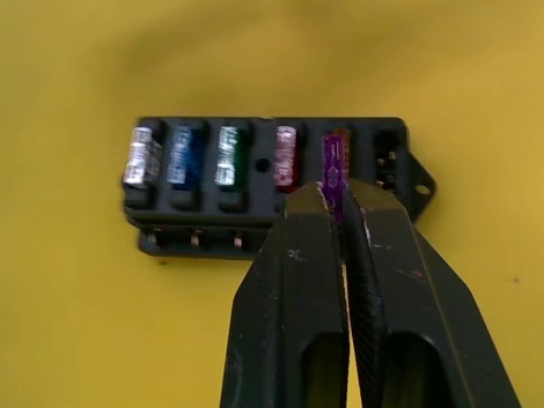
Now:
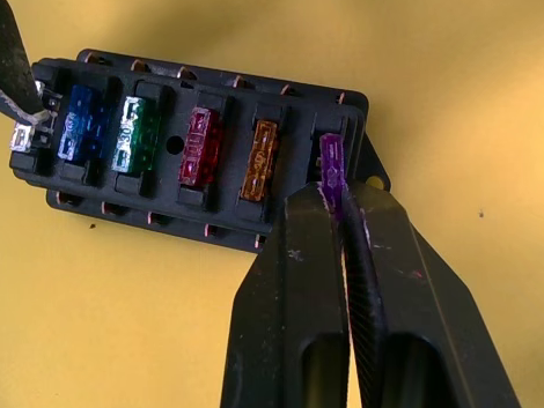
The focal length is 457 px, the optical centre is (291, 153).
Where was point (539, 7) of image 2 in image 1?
out of view
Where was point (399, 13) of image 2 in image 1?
[440, 110]
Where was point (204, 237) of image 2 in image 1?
hidden
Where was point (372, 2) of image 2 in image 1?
[418, 101]
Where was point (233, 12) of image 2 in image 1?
[302, 98]
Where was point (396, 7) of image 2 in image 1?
[438, 106]
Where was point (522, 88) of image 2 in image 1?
out of view
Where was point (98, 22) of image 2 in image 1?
[187, 96]
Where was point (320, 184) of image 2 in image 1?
on the gripper
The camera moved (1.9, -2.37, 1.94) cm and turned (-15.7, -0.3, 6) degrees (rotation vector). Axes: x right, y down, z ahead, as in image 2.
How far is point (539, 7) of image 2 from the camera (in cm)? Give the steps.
Same point in image 1: out of view, so can't triangulate
Depth ≈ 13.0 cm
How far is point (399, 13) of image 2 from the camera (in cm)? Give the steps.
Same point in image 1: (440, 110)
Lens distortion: small
With the camera's turn undone = (440, 110) rotated by (15.7, 0.3, -6) degrees = (441, -40)
Parallax in y = -40 − 13 = -53 px
Pixels from centre = -40 − 153 = -193 px
Depth = (focal length × move down − pixels from centre × move ahead) / parallax = (457 × (-2.37) − (-193) × 1.94) / (-53) = (-1083.09 − (-374.42)) / (-53) = -708.67 / (-53) = 13.4 cm
